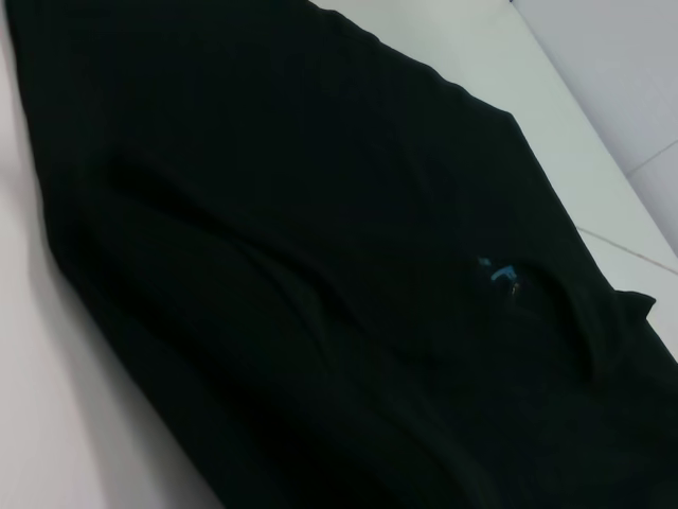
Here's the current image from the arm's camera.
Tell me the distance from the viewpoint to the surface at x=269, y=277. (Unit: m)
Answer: ~0.266 m.
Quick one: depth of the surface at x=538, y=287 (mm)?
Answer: ~459 mm.
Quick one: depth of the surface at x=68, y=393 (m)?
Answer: ~0.188 m.
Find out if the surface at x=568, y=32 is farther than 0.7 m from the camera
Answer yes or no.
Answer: Yes.
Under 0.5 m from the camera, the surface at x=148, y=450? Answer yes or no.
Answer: Yes.
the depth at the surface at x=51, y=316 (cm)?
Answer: ~19.9 cm.
